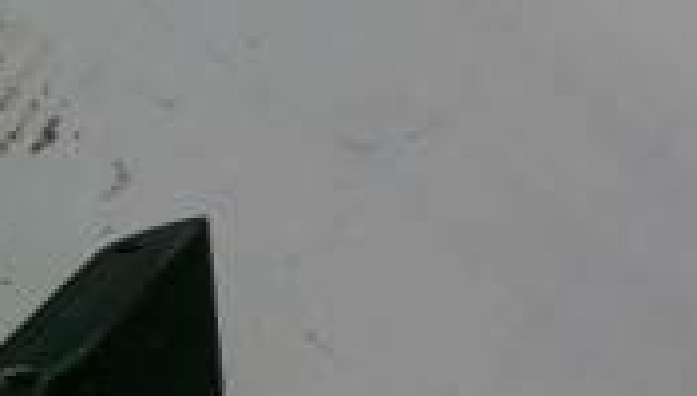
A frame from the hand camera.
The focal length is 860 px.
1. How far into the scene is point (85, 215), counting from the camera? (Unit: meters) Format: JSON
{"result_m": 0.330}
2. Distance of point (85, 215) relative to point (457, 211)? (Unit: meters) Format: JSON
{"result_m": 0.137}
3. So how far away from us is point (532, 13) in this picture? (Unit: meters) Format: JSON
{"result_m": 0.323}
